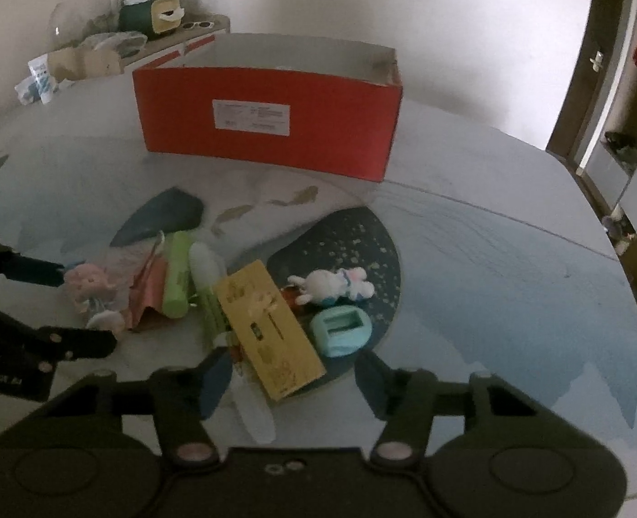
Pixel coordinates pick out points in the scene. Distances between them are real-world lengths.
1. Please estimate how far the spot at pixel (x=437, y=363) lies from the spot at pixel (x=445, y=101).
My estimate is 113.1 cm.
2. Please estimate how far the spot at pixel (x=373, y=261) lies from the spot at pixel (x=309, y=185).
My estimate is 10.7 cm.
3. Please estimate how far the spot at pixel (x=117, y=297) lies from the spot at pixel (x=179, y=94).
My estimate is 20.7 cm.
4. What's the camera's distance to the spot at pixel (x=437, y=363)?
Approximately 20.2 cm.
